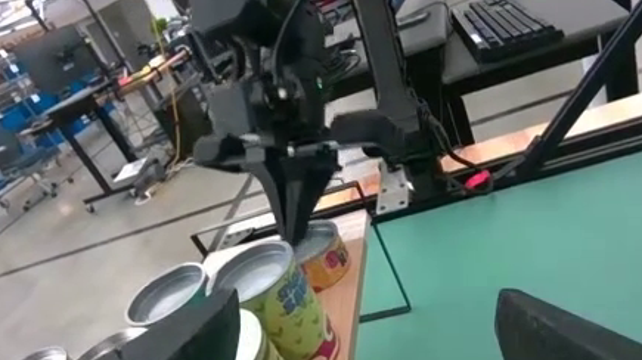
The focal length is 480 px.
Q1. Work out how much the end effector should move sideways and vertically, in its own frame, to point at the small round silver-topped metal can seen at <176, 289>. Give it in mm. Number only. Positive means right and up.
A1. -122, -111

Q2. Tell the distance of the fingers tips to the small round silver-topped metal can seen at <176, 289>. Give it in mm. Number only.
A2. 275

